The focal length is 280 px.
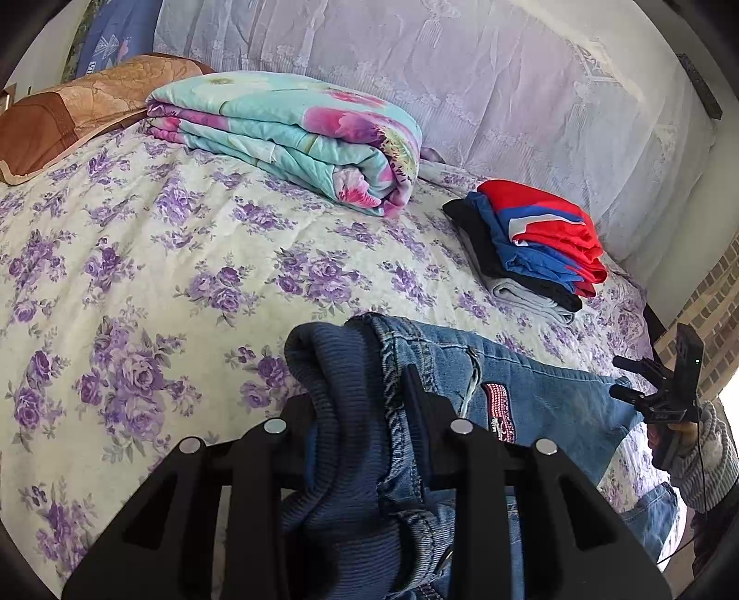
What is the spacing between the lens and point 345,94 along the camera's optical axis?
17.29 inches

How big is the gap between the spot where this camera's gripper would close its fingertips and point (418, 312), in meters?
0.13

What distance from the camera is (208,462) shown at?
6.4 centimetres

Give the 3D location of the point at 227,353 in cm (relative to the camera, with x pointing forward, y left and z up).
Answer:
(14.2, 7.7, -2.8)

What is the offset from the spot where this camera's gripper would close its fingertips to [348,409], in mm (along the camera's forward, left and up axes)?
(-33, 6, -3)

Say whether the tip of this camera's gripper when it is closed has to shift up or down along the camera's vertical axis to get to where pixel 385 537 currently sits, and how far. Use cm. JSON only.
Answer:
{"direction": "down", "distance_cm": 5.2}

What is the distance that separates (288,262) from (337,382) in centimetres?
14.1

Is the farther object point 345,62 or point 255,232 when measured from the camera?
point 345,62

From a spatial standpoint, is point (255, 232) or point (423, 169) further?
point (423, 169)

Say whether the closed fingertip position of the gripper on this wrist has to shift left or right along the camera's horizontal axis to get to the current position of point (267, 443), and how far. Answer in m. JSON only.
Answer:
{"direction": "left", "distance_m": 0.028}

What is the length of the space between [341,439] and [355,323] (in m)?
0.05

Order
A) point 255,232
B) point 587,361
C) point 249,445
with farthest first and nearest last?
point 587,361, point 255,232, point 249,445

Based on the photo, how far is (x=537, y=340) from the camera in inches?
13.34

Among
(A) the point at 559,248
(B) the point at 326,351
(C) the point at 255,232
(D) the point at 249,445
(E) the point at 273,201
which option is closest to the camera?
(D) the point at 249,445

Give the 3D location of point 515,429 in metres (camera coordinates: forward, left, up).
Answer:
(0.197, -0.124, -0.105)

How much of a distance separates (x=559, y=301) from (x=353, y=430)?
0.47 meters

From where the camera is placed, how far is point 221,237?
0.20 m

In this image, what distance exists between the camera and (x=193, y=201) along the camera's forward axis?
0.693 ft

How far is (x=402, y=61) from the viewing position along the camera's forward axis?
48.8 centimetres

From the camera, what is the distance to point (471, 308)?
31.0cm

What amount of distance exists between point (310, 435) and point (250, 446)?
2.0 cm

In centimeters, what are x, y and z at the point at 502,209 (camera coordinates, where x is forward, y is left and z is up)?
(37.8, -20.4, 14.1)

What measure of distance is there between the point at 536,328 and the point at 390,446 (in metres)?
0.35

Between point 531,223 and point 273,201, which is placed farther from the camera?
point 531,223

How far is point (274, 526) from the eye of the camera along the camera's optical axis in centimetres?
4.4

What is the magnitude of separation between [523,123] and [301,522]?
32.60 inches

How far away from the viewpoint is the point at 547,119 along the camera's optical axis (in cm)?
51.0
